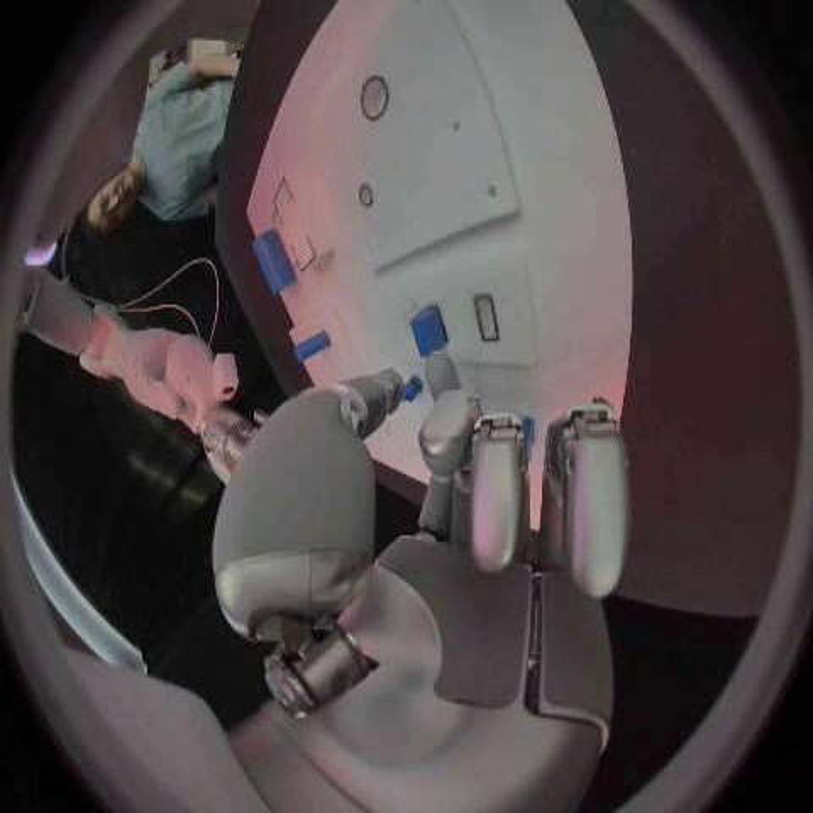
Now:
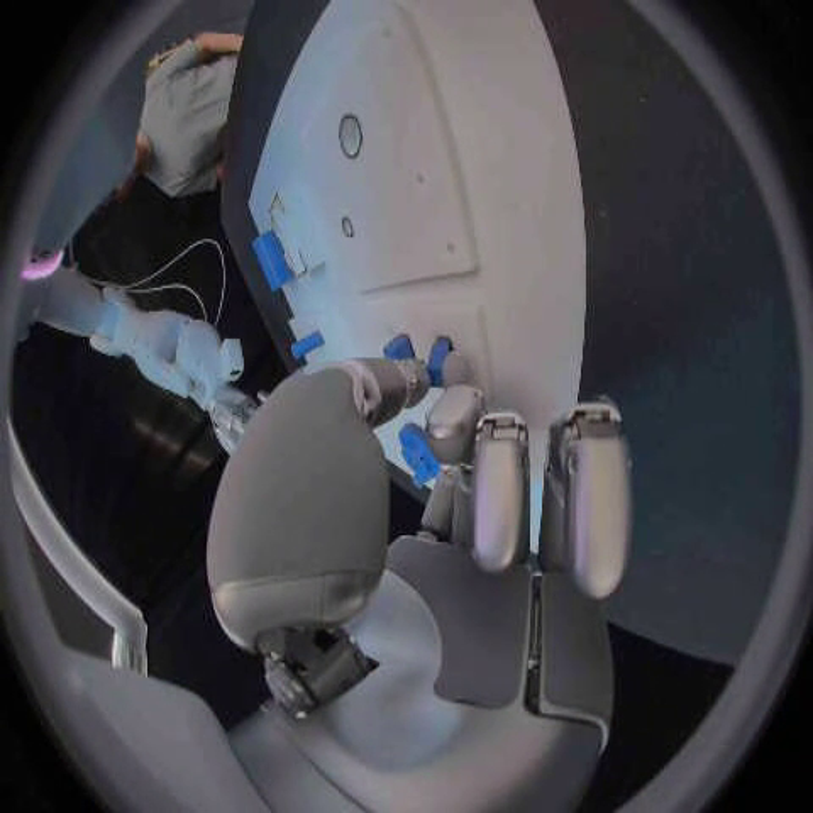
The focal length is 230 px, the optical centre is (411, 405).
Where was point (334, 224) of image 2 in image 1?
[349, 197]
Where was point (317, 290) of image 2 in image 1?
[324, 283]
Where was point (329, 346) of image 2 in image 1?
[336, 345]
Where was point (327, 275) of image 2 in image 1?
[337, 262]
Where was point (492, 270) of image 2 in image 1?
[534, 213]
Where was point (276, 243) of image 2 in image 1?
[278, 241]
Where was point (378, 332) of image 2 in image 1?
[398, 312]
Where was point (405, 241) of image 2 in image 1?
[437, 194]
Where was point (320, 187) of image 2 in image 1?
[335, 160]
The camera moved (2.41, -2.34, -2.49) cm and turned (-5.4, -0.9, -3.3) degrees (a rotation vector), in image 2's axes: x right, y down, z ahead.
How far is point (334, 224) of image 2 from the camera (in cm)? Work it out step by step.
Match in image 1: (349, 197)
Lens distortion: too large to triangulate
Depth by eye ≈ 15.0 cm
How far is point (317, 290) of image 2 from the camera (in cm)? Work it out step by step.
Match in image 1: (324, 283)
Lens distortion: too large to triangulate
Depth by eye ≈ 23.3 cm
